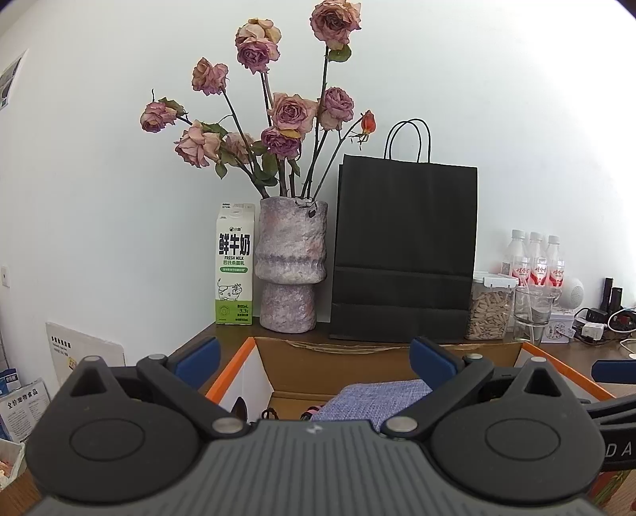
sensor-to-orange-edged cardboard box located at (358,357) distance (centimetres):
30
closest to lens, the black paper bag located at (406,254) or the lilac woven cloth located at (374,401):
lilac woven cloth
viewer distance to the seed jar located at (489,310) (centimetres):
49
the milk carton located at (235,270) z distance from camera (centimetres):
54
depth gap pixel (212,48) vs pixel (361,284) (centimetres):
8
